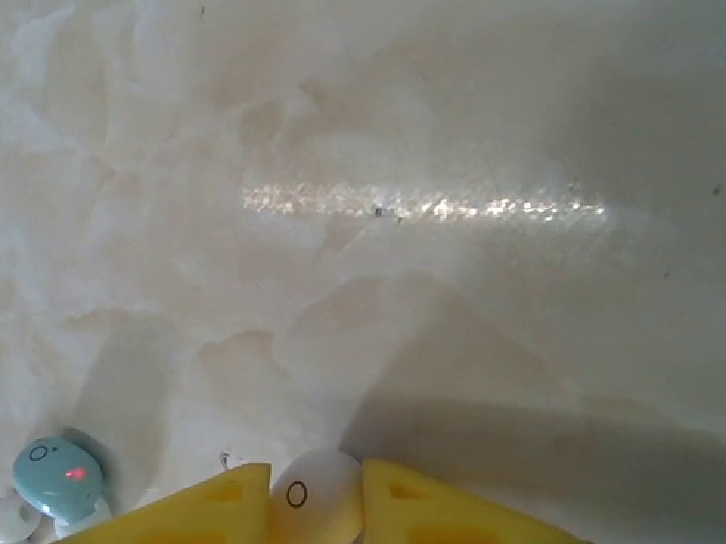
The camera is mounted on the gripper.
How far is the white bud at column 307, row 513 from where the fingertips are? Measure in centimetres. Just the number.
0.5

